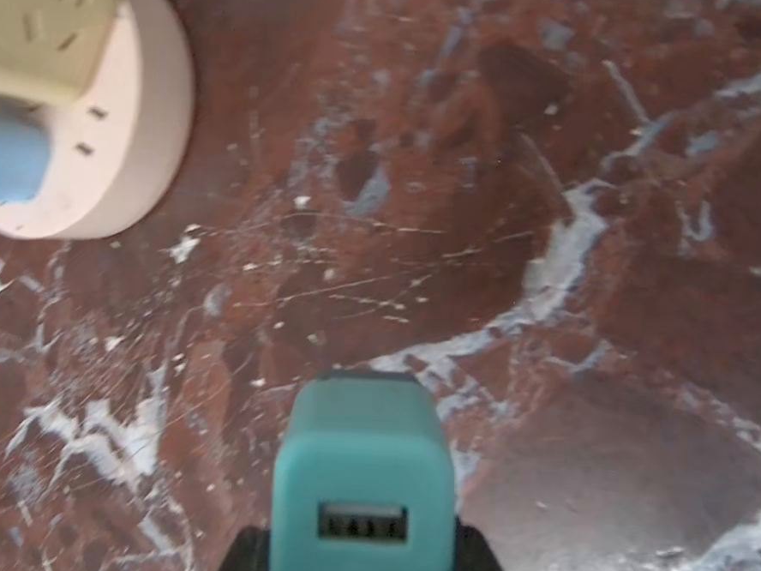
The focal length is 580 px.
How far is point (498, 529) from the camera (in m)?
0.17
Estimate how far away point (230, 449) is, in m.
0.21
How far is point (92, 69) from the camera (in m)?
0.19
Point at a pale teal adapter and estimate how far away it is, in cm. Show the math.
Position in the image: (363, 521)
Edge pixels: (270, 550), (453, 555)
Size in the image = √((453 − 270)² + (555 − 550)²) = 183 px
Actual size ≈ 2.5 cm
Distance from the camera = focal length × actual size ÷ size in the image = 580 × 2.5 ÷ 183 = 7.9 cm
